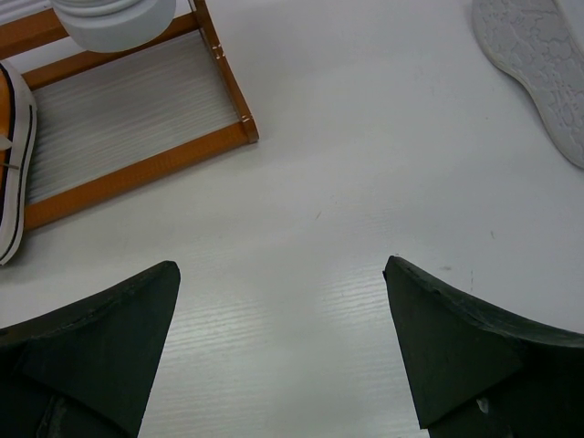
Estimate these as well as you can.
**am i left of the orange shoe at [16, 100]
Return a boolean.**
false

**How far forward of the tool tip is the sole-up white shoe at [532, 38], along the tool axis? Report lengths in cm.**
The sole-up white shoe at [532, 38] is 27.4cm ahead.

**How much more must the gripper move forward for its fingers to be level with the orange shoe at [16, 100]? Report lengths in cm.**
The orange shoe at [16, 100]: 24.0cm.

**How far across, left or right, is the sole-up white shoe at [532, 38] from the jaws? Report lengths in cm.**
23.7cm right, approximately.

